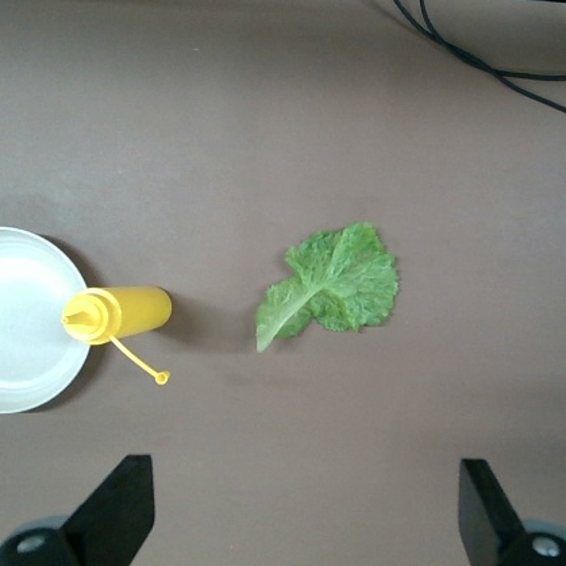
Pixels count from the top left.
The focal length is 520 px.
Would the centre of the photo get closer to the yellow squeeze bottle at pixel (100, 315) if the yellow squeeze bottle at pixel (100, 315) were nudged slightly leftward?
no
If a divider is placed between the lettuce leaf and the yellow squeeze bottle at pixel (100, 315), on which side of it in the image does the lettuce leaf end up, left or right?
right
